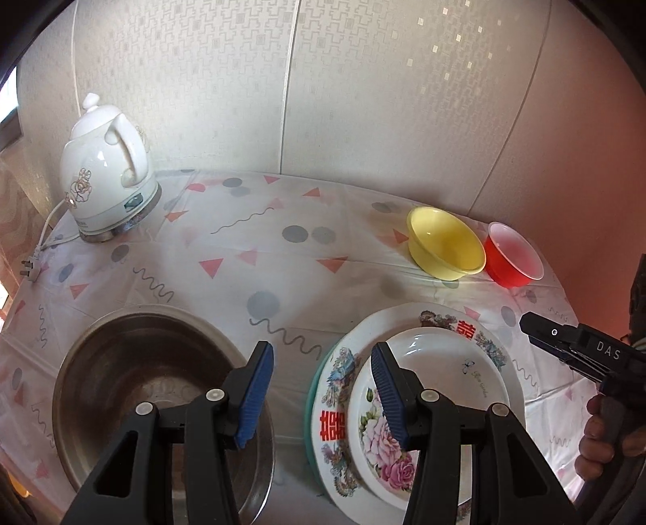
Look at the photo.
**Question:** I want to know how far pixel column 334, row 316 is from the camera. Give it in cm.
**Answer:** 23.1 centimetres

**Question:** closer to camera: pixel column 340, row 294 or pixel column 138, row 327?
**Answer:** pixel column 138, row 327

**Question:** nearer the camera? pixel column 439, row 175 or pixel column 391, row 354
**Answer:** pixel column 391, row 354

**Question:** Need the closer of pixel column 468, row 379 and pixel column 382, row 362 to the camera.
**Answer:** pixel column 382, row 362

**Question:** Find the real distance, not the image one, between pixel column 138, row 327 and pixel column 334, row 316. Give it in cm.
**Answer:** 17.1 centimetres

